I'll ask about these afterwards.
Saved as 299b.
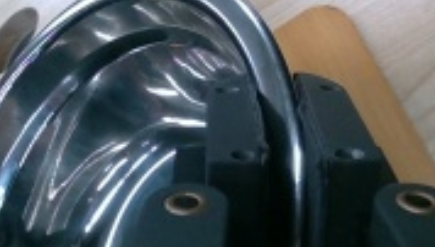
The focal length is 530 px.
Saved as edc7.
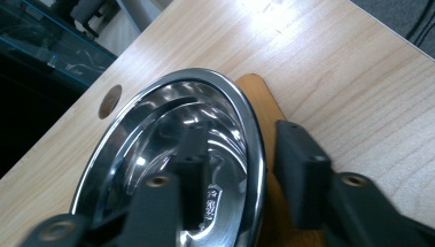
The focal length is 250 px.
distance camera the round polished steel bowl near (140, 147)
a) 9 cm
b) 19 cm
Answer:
b
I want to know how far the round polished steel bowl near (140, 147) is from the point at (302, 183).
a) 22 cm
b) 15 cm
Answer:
b
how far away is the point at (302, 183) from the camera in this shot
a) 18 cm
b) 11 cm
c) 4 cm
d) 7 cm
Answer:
d
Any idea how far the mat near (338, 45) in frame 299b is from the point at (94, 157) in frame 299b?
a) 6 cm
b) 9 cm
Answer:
b
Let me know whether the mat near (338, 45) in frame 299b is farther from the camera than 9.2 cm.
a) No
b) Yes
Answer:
b
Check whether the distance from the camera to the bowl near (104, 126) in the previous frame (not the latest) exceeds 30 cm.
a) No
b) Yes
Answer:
a
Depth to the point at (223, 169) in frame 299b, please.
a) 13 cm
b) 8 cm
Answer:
b
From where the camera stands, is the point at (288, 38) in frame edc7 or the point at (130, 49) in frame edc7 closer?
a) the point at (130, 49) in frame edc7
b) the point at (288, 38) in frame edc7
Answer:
b
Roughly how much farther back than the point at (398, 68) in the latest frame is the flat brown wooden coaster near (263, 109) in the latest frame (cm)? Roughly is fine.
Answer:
4 cm
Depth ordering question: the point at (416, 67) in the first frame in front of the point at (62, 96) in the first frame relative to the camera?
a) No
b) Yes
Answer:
b
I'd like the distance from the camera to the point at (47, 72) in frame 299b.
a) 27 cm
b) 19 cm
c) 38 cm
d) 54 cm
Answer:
b
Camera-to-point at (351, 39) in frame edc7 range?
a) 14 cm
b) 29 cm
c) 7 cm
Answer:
a
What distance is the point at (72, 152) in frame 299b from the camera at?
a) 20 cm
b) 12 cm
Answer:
a
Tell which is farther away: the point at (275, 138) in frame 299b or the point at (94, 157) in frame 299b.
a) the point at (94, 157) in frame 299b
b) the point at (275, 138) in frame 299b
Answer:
a
